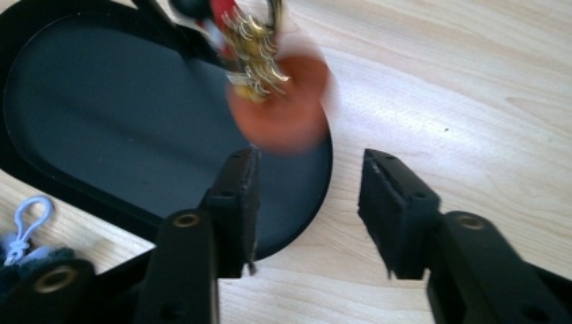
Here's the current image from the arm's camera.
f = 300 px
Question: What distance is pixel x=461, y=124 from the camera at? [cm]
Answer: around 22.7 cm

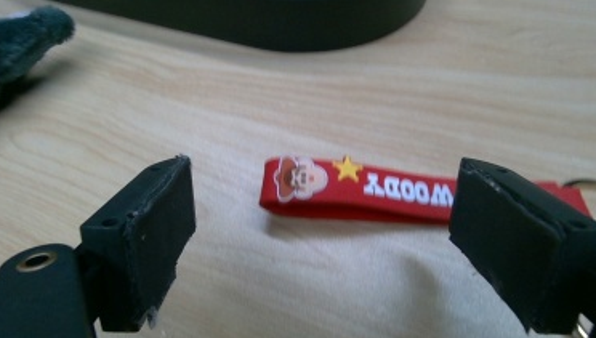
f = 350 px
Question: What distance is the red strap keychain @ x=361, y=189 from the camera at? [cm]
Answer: around 11.5 cm

